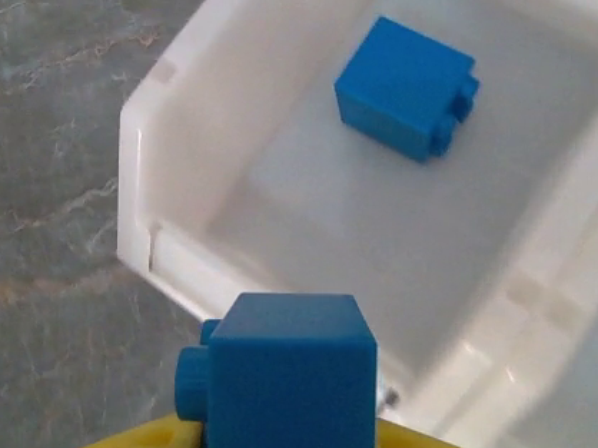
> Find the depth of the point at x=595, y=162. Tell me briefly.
Looking through the camera, the point at x=595, y=162 is about 13.4cm away.
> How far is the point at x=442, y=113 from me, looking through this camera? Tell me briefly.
The distance from the camera to the point at x=442, y=113 is 19.1cm.
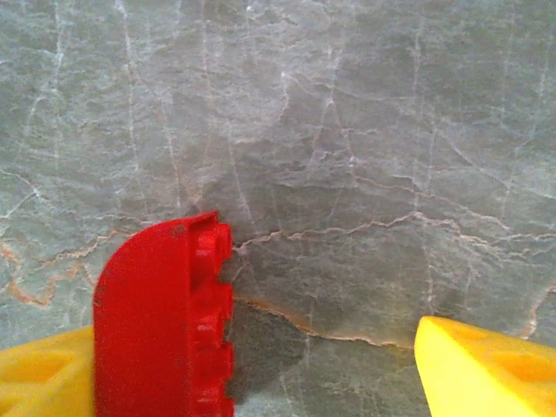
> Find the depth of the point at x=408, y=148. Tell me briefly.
Looking through the camera, the point at x=408, y=148 is about 9.2cm away.
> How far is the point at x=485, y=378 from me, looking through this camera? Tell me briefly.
The distance from the camera to the point at x=485, y=378 is 6.4cm.
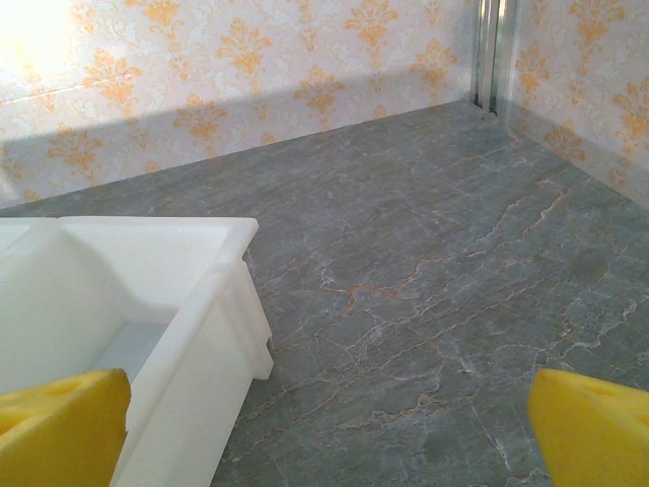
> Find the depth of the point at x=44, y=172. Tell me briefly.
Looking through the camera, the point at x=44, y=172 is about 45.1cm away.
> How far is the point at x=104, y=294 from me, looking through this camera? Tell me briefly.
The distance from the camera to the point at x=104, y=294 is 23.4cm.
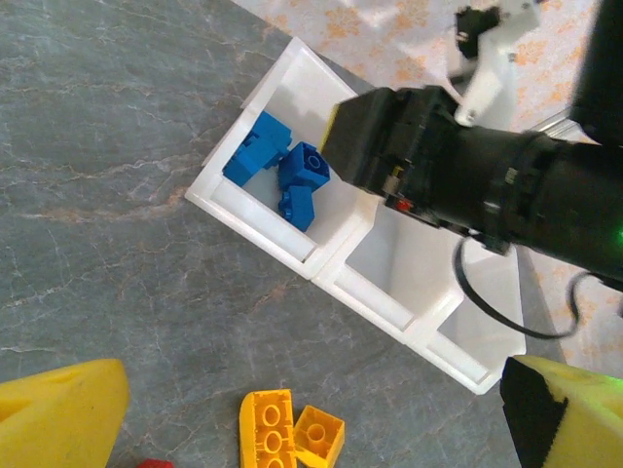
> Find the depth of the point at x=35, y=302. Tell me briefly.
Looking through the camera, the point at x=35, y=302 is about 21.7cm away.
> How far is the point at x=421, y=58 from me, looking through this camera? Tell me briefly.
The distance from the camera to the point at x=421, y=58 is 58.4cm.
